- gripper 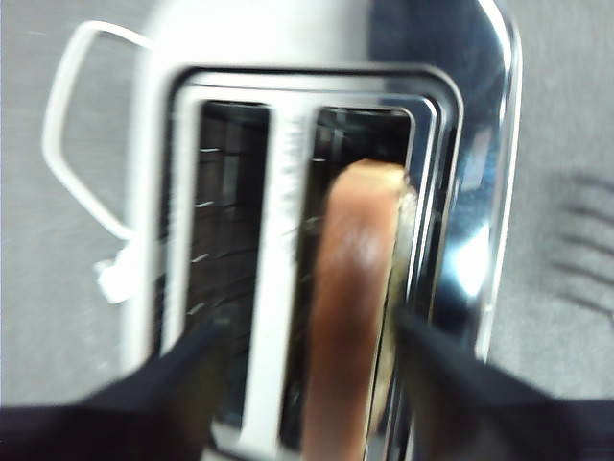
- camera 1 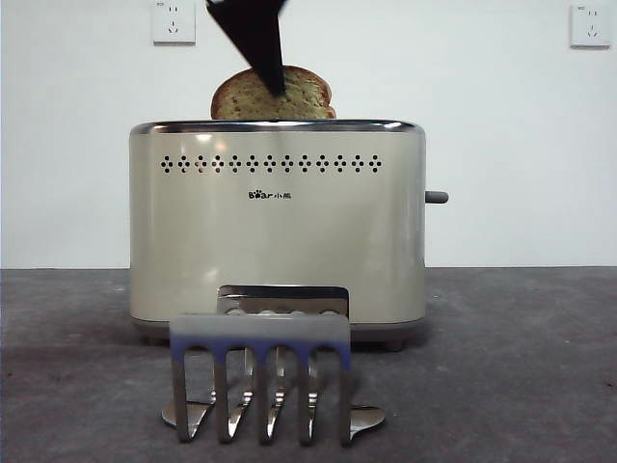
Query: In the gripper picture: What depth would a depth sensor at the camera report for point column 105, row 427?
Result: The depth is 6.4 centimetres.
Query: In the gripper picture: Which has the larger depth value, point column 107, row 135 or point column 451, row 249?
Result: Probably point column 107, row 135.
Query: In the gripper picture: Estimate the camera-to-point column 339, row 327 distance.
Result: Approximately 13.1 centimetres.
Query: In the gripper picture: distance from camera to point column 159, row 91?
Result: I'd estimate 18.9 centimetres.
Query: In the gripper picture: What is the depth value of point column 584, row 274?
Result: Maybe 29.4 centimetres.
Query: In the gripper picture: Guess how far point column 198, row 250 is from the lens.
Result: Roughly 20.6 centimetres.
